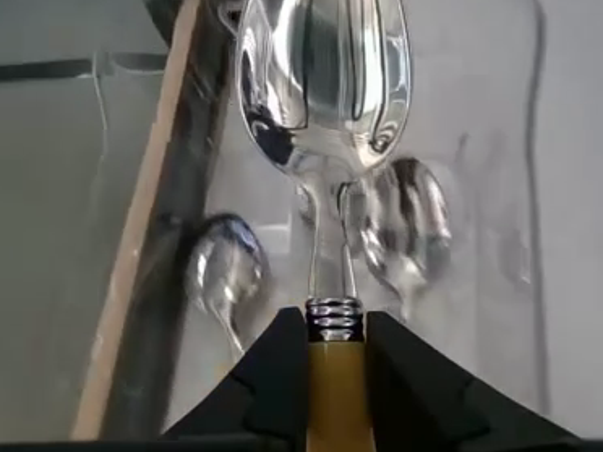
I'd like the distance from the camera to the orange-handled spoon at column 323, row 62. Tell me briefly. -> Depth: 4.8 inches.
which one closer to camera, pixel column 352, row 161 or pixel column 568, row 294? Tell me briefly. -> Closer: pixel column 352, row 161
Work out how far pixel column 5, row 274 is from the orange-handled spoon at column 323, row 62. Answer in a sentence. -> I get 45.9 inches.
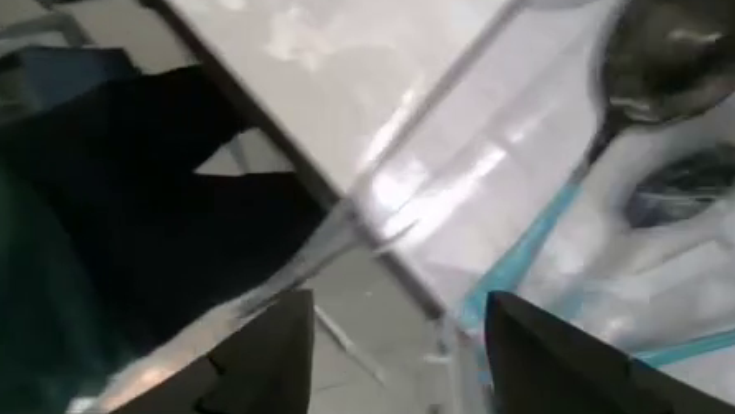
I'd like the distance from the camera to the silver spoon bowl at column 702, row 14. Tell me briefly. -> Depth: 6.3 inches.
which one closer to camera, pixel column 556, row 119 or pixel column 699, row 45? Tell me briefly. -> Closer: pixel column 699, row 45
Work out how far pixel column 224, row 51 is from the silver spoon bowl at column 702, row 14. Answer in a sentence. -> I get 9.5 inches.
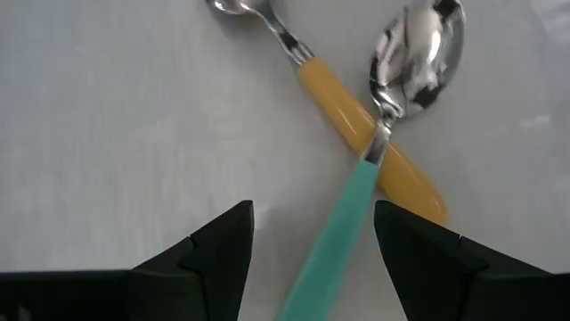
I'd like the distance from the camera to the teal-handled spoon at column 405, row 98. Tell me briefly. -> Depth: 5.5 inches.
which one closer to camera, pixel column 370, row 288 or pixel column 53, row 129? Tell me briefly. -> Closer: pixel column 370, row 288
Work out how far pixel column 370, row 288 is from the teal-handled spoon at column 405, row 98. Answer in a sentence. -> I get 3.7 inches.
